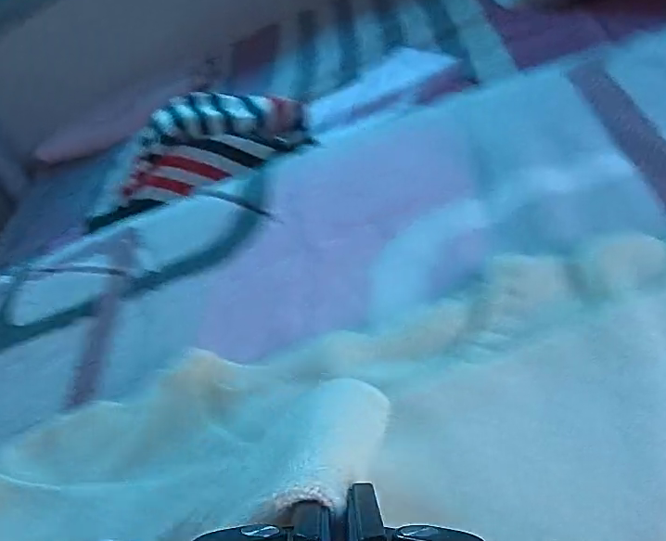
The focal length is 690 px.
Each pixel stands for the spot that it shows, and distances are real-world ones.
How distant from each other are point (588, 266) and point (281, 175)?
238mm

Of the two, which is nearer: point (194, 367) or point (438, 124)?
point (194, 367)

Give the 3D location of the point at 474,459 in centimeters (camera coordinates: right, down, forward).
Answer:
(4.8, 6.3, 22.5)

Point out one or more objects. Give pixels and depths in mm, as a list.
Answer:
- cream sweater (659, 434): 201 mm

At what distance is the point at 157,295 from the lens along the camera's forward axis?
411mm

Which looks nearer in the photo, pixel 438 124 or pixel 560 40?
pixel 438 124

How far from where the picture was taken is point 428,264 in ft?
1.059

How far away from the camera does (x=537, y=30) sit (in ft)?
3.619

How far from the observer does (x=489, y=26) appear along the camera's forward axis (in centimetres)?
119.8

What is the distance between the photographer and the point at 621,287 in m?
0.255

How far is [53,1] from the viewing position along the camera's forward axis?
1784 millimetres

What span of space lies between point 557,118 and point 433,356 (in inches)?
7.13

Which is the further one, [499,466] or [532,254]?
[532,254]

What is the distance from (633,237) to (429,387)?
0.108 meters

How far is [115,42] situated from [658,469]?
1.944 m

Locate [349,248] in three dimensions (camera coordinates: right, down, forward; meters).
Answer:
(0.008, -0.012, 0.359)

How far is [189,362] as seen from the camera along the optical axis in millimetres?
326

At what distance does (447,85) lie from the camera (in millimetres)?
975
